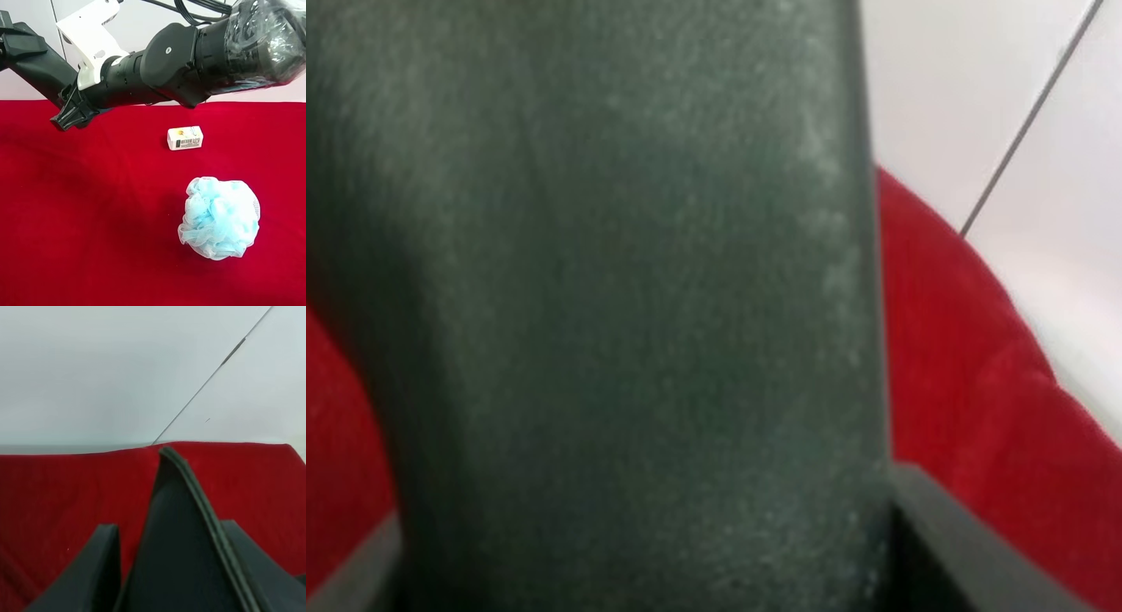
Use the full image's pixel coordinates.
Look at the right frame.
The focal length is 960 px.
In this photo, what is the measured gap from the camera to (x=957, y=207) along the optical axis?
0.412 metres

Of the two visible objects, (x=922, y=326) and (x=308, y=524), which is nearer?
(x=308, y=524)

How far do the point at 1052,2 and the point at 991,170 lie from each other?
7.4 cm

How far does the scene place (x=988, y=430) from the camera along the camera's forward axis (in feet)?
1.193

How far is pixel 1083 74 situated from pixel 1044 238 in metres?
0.068

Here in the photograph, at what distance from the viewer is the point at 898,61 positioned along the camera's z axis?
0.392 metres

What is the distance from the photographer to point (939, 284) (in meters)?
0.398

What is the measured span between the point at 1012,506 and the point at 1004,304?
89 millimetres

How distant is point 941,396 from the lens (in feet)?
1.209

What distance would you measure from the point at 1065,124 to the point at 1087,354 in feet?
0.309

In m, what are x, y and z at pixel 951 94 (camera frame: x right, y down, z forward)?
(0.094, -0.083, 0.386)

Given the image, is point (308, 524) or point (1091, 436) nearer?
point (308, 524)

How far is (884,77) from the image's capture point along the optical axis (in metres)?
0.401

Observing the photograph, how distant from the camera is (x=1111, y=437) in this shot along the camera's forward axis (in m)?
0.396

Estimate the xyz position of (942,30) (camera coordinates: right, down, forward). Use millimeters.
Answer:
(86, -104, 372)

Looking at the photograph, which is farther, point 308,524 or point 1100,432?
point 1100,432

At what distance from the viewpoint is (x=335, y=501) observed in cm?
32.0
